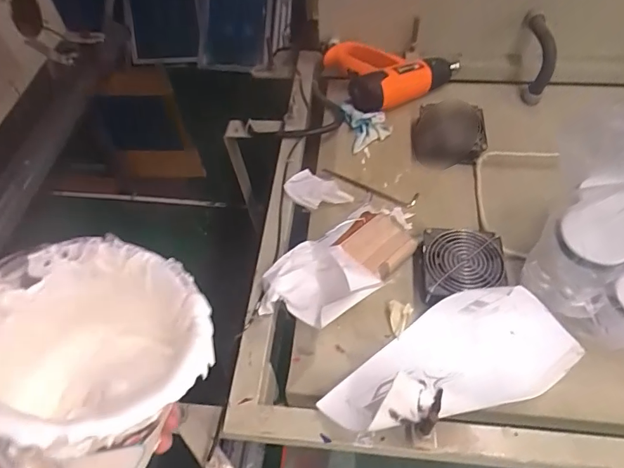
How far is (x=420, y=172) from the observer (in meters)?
0.81

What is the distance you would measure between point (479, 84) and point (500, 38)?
0.10m

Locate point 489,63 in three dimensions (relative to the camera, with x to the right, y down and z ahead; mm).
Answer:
(398, -381, 1018)

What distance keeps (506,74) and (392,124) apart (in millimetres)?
331

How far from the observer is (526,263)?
691 mm

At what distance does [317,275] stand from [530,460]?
1.194 feet

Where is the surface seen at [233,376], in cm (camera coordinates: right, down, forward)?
(-11.1, 19.9, 63.7)

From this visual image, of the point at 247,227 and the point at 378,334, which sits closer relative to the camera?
the point at 378,334

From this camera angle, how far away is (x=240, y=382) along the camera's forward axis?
0.63 metres

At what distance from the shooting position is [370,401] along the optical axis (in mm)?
594

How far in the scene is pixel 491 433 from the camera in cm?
57.7

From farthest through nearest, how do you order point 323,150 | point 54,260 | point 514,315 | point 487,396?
point 323,150 → point 514,315 → point 487,396 → point 54,260

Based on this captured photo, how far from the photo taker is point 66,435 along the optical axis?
180 mm

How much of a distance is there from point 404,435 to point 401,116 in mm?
607

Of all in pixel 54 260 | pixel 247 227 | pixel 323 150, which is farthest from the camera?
pixel 247 227

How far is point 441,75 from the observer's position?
96.0 cm

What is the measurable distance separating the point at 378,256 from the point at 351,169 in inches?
8.65

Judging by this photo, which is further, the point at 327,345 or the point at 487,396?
the point at 327,345

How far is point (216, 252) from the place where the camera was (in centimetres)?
196.9

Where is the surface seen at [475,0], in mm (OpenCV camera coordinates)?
(338, -483, 943)

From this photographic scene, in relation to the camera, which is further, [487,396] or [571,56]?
[571,56]

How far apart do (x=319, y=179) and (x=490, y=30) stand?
0.52 m

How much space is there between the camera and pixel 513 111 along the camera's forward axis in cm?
92.8
